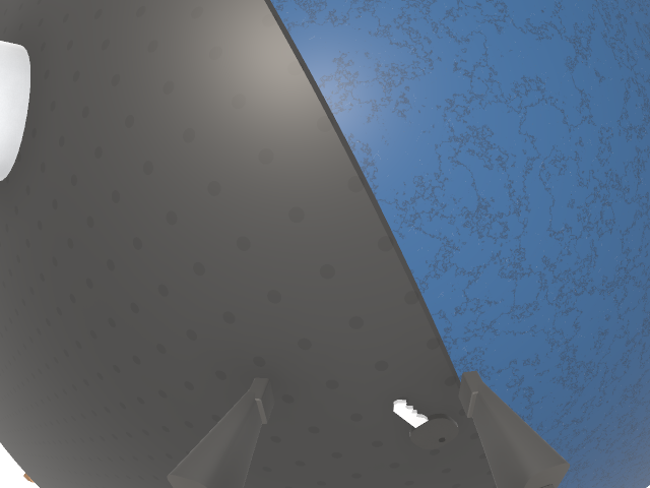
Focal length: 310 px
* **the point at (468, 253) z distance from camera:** 36.0in
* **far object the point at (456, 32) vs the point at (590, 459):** The point at (590, 459)
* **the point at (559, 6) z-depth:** 25.5in
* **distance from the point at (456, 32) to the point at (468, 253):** 28.3in
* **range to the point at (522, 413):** 41.6in
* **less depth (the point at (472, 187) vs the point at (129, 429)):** The point at (129, 429)
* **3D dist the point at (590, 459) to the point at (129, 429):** 96.1in
